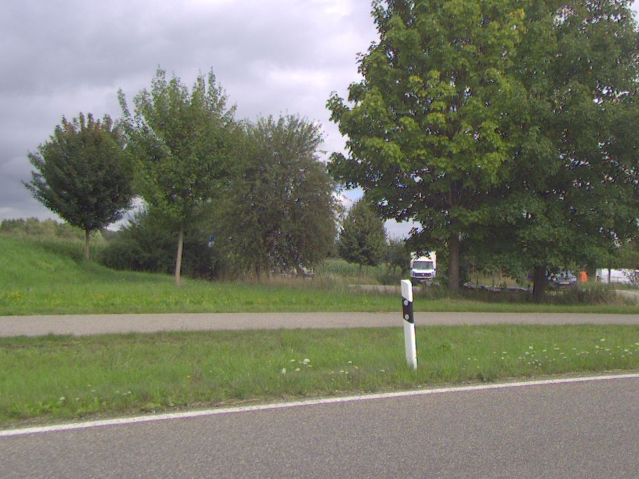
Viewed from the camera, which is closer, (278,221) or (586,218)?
(586,218)

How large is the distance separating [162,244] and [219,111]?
52.9ft

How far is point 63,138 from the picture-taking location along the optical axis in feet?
93.1

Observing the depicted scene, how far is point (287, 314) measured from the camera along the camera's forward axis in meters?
11.5

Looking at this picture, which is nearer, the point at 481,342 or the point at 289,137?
the point at 481,342

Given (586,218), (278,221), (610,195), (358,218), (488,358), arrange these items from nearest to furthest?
(488,358) < (610,195) < (586,218) < (278,221) < (358,218)

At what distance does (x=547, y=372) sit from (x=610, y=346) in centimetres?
214

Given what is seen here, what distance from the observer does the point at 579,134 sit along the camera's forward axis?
1684 centimetres

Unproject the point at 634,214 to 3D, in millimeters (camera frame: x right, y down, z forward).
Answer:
(8422, -654, 16747)

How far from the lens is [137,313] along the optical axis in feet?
34.9

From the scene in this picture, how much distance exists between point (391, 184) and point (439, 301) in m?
4.58

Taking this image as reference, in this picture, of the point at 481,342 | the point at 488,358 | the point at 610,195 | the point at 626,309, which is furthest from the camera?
the point at 610,195

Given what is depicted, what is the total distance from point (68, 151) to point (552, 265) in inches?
809

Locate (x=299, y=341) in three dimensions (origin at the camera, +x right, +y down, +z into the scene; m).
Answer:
(-0.29, 1.41, 9.01)

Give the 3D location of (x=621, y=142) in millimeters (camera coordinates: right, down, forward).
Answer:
(8131, -2511, 16869)

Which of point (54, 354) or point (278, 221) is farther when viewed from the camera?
point (278, 221)

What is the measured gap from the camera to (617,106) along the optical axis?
15996 mm

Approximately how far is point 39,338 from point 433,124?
1221cm

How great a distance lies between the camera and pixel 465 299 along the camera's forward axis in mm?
15930

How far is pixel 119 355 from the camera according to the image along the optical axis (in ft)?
25.1

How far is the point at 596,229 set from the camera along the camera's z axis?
17756 millimetres

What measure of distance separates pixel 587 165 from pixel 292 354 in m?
13.4

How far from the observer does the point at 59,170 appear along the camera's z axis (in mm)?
27095
